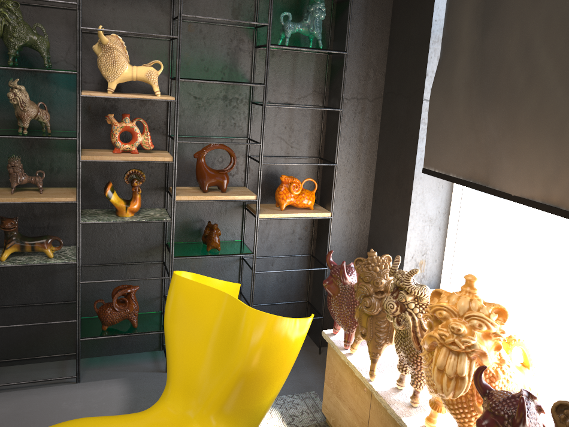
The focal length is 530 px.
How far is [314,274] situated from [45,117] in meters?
1.98

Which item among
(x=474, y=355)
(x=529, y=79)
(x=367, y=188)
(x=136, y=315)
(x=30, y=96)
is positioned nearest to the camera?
(x=474, y=355)

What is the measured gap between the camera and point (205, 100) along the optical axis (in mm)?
3147

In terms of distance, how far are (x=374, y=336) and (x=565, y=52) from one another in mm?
1382

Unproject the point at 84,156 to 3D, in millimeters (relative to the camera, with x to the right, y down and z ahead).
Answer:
(-1049, -301, 2746)

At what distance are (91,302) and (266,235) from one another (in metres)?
1.16

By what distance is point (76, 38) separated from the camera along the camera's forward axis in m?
2.58

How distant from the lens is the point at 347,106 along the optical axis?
10.8ft

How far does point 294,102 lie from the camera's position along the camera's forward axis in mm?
3342

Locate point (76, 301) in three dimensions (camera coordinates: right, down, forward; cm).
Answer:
(-114, 48, 292)

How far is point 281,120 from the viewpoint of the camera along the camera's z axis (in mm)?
3342

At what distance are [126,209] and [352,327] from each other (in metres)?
1.39

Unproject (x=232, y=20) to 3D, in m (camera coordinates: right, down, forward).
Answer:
(-0.28, -1.05, 2.81)

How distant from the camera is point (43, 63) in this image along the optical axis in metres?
2.80

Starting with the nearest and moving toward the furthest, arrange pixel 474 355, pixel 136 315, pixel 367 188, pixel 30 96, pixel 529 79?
pixel 474 355 → pixel 529 79 → pixel 30 96 → pixel 136 315 → pixel 367 188

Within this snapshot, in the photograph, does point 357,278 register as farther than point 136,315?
No

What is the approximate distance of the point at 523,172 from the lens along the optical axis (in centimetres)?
227

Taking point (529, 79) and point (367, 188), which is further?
point (367, 188)

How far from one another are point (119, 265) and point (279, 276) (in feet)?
3.44

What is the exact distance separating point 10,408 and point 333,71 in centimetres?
263

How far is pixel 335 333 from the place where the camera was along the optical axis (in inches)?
106

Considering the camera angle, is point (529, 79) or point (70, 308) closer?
point (529, 79)

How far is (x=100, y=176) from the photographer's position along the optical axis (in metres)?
3.05
